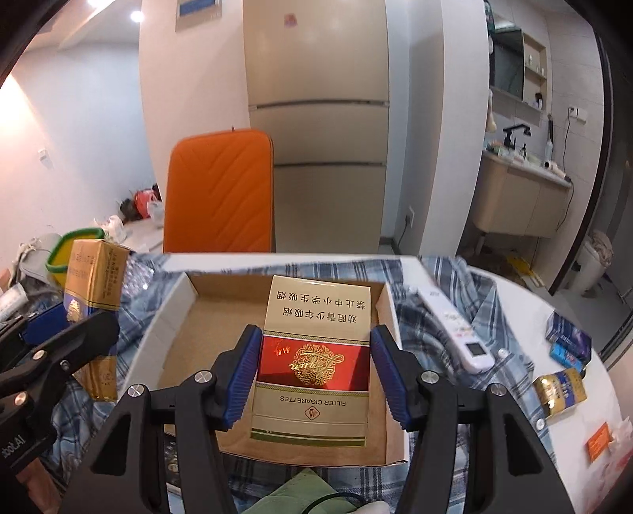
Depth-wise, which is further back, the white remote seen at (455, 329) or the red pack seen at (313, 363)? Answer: Comparing how far the white remote seen at (455, 329) and the red pack seen at (313, 363) are from the camera, the farther is the white remote.
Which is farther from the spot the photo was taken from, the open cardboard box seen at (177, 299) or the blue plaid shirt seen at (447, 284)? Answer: Comparing how far the open cardboard box seen at (177, 299) and the blue plaid shirt seen at (447, 284) are from the camera, the farther is the blue plaid shirt.
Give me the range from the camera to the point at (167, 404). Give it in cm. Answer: The point at (167, 404) has a depth from the camera of 6.3cm.
